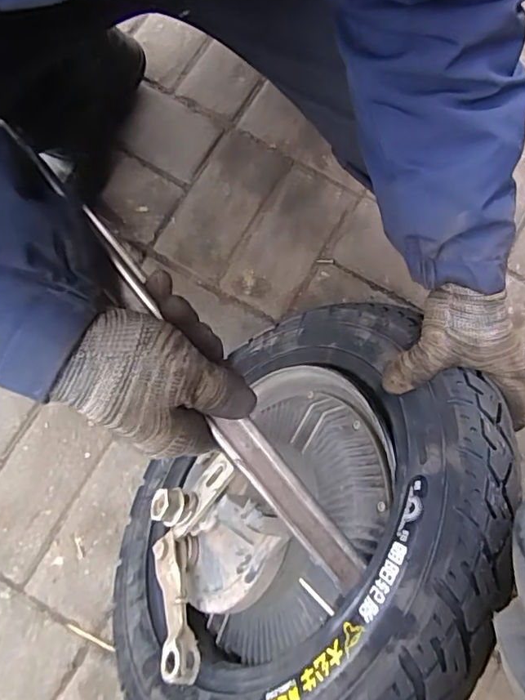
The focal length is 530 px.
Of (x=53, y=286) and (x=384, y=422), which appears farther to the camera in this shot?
(x=384, y=422)

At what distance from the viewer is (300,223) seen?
2.186 ft

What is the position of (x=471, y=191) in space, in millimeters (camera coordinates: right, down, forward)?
(136, -104, 319)

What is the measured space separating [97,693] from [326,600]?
1.286 ft

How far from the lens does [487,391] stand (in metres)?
0.360

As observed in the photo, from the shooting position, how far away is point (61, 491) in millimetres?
666

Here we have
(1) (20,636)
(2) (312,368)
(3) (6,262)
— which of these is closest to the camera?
(3) (6,262)

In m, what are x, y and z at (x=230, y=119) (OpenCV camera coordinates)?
(-0.042, -0.316, 0.697)

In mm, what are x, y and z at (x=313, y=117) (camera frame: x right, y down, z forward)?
(48, -214, 460)

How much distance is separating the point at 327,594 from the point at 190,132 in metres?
0.580

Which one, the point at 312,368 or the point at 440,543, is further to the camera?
the point at 312,368

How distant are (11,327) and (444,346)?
262 millimetres

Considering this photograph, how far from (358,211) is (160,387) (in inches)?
18.17

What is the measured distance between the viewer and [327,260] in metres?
0.657

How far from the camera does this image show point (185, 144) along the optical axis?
0.697 meters

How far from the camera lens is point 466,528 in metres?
0.306

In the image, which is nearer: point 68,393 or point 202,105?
point 68,393

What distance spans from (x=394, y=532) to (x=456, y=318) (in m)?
0.150

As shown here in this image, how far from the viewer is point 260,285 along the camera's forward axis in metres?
0.670

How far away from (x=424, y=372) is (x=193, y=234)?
0.406 meters

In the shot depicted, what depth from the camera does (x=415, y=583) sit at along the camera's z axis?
30.4 centimetres

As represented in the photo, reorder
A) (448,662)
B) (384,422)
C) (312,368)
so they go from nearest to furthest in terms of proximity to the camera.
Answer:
1. (448,662)
2. (384,422)
3. (312,368)

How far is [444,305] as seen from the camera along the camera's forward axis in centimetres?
37.1
